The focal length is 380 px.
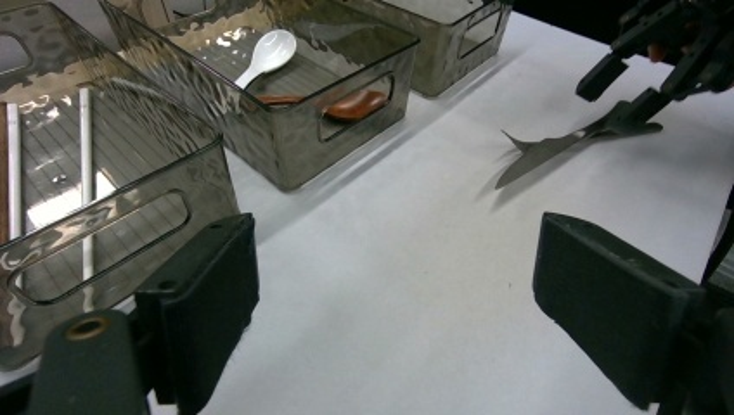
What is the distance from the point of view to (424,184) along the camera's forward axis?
0.306 m

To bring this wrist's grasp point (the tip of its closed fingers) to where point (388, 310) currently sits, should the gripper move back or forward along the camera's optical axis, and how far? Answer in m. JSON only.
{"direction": "forward", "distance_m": 0.119}

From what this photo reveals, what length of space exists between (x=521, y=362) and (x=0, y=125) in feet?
1.427

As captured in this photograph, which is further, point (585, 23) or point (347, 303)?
point (585, 23)

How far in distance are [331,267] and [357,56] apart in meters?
0.221

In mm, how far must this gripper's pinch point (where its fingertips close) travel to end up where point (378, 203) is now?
177

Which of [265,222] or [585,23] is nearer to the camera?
[265,222]

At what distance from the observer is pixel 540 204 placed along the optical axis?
0.979 ft

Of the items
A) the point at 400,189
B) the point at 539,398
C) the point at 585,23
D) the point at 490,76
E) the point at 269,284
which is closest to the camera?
the point at 539,398

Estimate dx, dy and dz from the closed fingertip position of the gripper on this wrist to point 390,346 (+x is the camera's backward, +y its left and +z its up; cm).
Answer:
(-10.4, -0.4, -7.3)

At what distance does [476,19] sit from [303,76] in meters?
0.183

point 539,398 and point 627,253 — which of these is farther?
point 539,398

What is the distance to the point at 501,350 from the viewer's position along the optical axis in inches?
8.66

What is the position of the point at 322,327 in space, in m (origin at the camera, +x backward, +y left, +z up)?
(-0.223, 0.026, -0.071)

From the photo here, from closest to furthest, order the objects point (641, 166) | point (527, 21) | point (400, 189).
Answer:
point (400, 189)
point (641, 166)
point (527, 21)

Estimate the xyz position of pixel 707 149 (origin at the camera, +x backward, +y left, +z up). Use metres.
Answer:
(-0.359, -0.328, 0.056)

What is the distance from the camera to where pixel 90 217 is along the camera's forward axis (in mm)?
178

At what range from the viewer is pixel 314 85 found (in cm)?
38.6

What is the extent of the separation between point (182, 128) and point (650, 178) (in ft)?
1.251

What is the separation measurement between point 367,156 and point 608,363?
10.37 inches

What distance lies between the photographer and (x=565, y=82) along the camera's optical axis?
42.5cm

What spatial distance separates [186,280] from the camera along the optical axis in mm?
66

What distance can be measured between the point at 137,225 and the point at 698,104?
56.0 centimetres

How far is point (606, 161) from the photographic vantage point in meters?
0.339

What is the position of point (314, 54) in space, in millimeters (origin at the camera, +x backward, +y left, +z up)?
(-411, 58, 168)

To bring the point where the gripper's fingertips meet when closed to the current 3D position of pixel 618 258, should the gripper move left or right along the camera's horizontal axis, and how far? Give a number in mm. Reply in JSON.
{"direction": "right", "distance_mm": 40}

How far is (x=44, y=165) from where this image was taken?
0.958 ft
